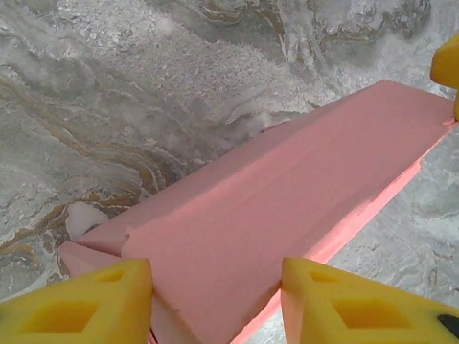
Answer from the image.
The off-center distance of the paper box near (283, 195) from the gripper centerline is 2cm to the right.
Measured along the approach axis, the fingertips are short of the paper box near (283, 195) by 3cm.
